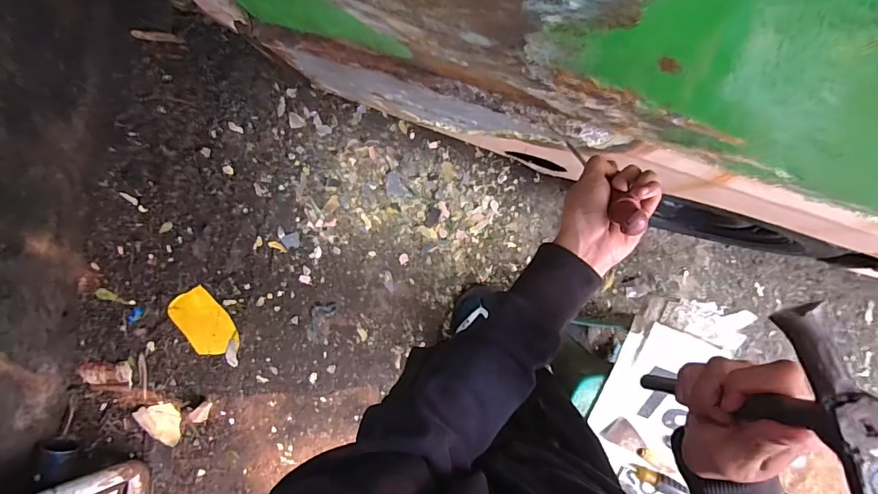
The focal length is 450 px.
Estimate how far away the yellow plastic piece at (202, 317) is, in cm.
135.6
